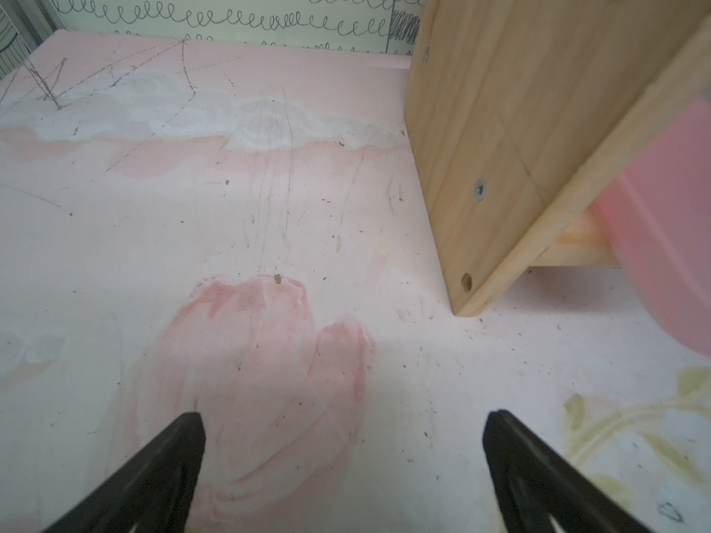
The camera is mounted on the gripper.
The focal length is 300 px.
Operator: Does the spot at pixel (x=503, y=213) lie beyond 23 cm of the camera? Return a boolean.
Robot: false
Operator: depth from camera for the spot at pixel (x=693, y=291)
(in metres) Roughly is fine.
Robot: Approximately 0.10 m.
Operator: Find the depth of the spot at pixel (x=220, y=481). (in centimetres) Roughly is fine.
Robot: 12 cm, roughly.
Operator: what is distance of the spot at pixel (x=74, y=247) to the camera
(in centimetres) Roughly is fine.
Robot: Its depth is about 17 cm.
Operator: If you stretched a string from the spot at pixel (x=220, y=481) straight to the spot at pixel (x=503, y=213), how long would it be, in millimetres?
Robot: Approximately 157 mm.
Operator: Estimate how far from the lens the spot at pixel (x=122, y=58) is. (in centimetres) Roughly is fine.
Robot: Maybe 28 cm.
